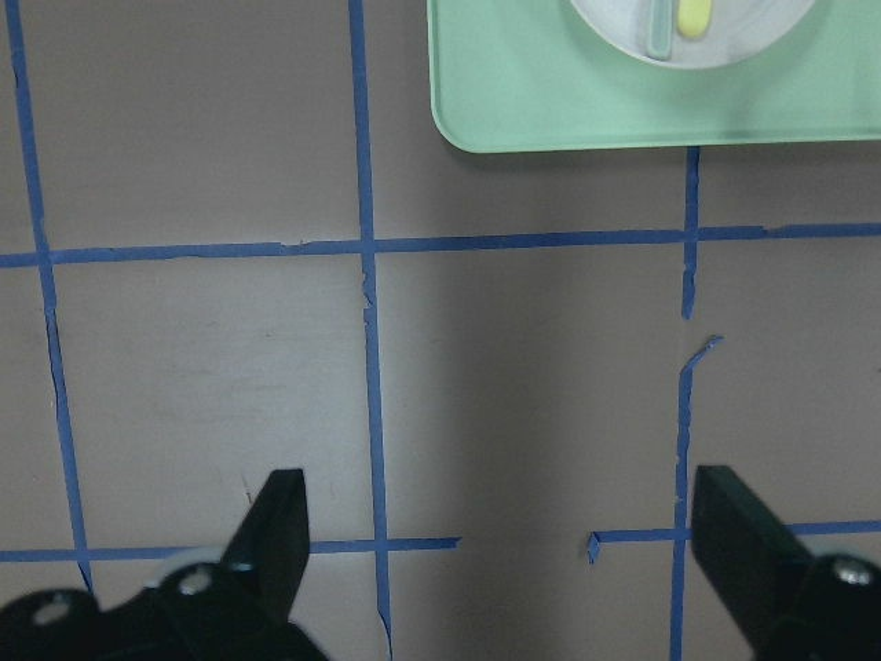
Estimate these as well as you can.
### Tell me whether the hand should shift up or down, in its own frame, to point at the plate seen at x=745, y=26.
up

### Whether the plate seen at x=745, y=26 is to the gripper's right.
yes

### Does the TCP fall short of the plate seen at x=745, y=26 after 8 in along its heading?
yes

